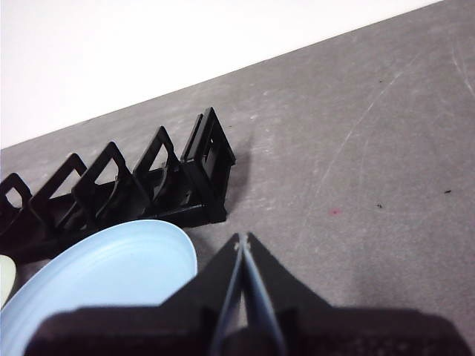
Operator: What's the sideways correction so the jaws line up with the blue plate at (112, 278)? Report lengths in mm. Answer in a sentence.
Robot: Lining my fingers up with the blue plate at (112, 278) takes a sideways move of 125 mm to the left.
Operator: How far ahead, along the approach direction, is the blue plate at (112, 278) from the gripper fingers? Report lengths in mm. Answer in a sentence.
Robot: The along-axis distance from the fingertips to the blue plate at (112, 278) works out to 149 mm.
